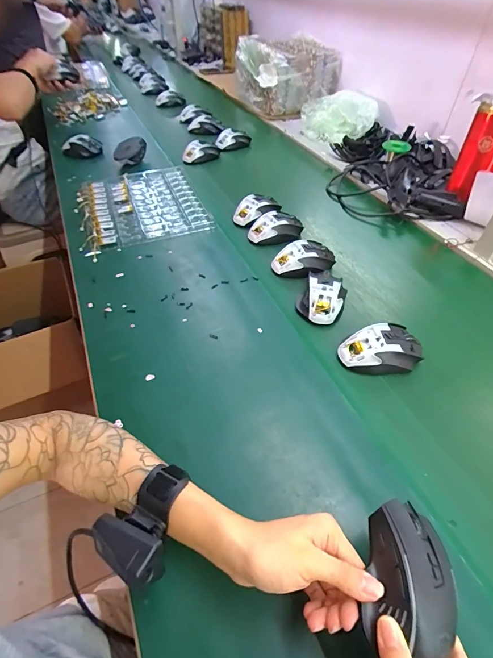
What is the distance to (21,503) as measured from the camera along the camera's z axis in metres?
1.049

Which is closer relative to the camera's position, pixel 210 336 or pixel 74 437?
pixel 74 437

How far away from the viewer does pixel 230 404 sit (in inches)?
17.71

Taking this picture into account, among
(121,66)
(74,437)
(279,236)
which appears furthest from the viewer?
(121,66)

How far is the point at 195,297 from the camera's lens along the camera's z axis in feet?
1.907

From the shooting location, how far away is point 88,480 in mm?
329

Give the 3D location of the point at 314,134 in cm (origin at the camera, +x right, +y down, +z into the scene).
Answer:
(21.4, -61.0, 109.2)

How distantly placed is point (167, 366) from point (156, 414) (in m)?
0.072

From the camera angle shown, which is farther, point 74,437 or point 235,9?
point 235,9

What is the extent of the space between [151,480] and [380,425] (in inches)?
11.17

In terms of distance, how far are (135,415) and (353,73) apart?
136.4 centimetres

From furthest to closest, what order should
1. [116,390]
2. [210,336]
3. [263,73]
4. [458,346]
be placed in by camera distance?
[263,73]
[458,346]
[210,336]
[116,390]

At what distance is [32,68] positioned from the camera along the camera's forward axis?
0.963 m

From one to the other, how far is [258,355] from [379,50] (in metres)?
1.179

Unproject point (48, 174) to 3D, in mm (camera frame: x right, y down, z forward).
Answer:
(-704, -549, 1230)

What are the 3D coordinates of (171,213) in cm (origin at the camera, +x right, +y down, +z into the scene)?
(-16.6, -25.3, 76.1)

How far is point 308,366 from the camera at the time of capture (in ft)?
1.606

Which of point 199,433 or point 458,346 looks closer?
point 199,433

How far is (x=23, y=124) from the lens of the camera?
1.205 metres

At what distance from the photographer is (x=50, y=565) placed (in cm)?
96.0

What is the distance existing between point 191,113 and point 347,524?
4.312 feet

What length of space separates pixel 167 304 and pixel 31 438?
0.963 feet

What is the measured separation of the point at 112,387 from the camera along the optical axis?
0.455 metres
